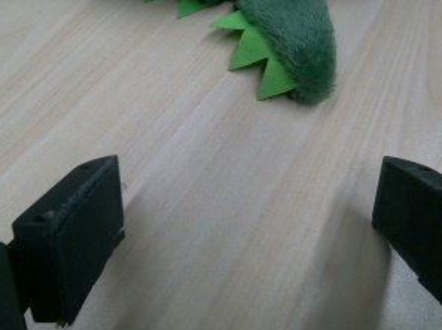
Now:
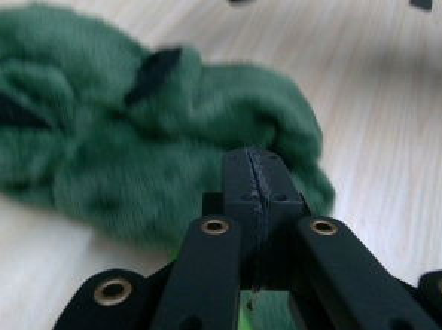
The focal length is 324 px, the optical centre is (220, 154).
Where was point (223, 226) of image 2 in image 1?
on the gripper
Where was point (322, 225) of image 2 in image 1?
on the gripper
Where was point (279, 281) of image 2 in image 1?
on the gripper
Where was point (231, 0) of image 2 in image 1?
moved
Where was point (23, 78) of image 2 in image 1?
out of view
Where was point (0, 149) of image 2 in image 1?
out of view
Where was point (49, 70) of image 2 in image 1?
out of view
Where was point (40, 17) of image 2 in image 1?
out of view
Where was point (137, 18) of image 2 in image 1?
out of view
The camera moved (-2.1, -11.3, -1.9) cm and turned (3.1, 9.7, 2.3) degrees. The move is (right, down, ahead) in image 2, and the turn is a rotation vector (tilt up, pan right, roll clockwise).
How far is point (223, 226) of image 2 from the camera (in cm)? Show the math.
In image 1: it moves with the camera, so can't triangulate
Depth ~ 7.0 cm
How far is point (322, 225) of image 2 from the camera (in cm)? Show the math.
In image 1: it moves with the camera, so can't triangulate
Depth ~ 7.3 cm
